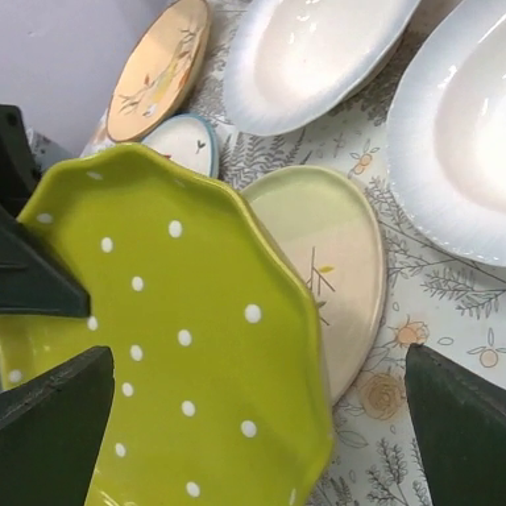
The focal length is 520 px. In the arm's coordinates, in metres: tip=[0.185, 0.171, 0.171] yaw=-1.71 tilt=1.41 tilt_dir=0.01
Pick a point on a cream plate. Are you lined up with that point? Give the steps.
Cream plate: pixel (318, 215)
Going straight down, the gripper lands at: (484, 439)
Offset right in the picture ≈ -0.083 m
Offset up in the picture ≈ 0.166 m
Picture right, in the arm's axes = (cos(yaw), sin(yaw)) = (cos(-1.71), sin(-1.71)) = (-0.139, -0.990)
Picture up, in the arm's axes = (-sin(yaw), cos(yaw)) = (0.990, -0.139)
Move = offset right * picture right + offset up * picture up = -0.083 * (-0.139, -0.990) + 0.166 * (0.990, -0.139) = (0.176, 0.059) m
New position = tip + move = (0.185, 0.171) + (0.176, 0.059) = (0.361, 0.230) m
Length of the move = sqrt(0.176^2 + 0.059^2) = 0.186 m
Lined up (within 0.02 m)? 0.186 >= 0.02, so no
